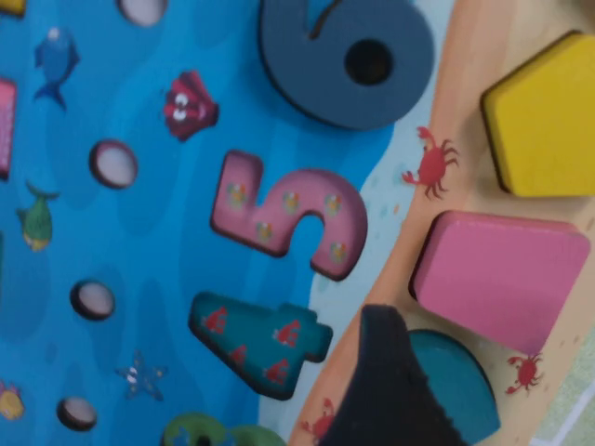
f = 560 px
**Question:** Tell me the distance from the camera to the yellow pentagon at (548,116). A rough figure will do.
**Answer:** About 12 cm

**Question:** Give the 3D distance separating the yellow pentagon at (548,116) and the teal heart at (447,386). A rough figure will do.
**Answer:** About 7 cm

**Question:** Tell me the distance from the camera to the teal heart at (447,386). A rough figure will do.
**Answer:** About 15 cm

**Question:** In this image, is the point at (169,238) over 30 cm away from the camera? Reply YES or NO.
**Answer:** NO

